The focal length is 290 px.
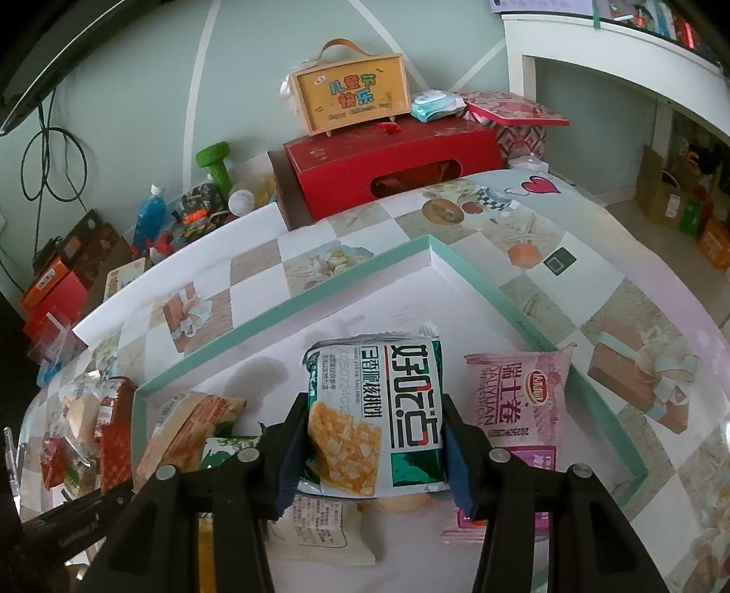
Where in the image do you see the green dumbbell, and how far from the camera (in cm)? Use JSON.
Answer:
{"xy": [219, 167], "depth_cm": 47.8}

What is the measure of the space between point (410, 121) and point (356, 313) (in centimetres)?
42.4

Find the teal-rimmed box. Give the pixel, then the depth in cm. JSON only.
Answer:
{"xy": [285, 308], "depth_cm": 21.2}

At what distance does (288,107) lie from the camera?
48.5 cm

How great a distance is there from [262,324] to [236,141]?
0.48 metres

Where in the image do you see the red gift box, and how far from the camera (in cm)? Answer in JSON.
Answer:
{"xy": [389, 160], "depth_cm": 38.1}

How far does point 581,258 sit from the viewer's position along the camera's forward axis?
0.608 feet

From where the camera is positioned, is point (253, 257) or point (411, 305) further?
point (253, 257)

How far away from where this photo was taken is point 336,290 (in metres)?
0.22

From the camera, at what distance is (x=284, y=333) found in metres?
0.22

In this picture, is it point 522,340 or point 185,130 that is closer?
point 522,340

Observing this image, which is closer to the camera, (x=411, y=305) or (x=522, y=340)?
(x=522, y=340)

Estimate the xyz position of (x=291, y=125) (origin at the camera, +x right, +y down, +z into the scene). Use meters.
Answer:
(-0.150, -0.356, 0.513)

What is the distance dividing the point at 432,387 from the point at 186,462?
154mm

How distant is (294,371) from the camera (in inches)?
7.84

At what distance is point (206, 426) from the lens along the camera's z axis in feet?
0.49

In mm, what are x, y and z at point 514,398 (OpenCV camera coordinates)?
(69, 45, 115)

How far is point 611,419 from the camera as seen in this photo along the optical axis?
101 millimetres

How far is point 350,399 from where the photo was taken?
9.8cm

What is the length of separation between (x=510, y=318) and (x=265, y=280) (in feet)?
0.71
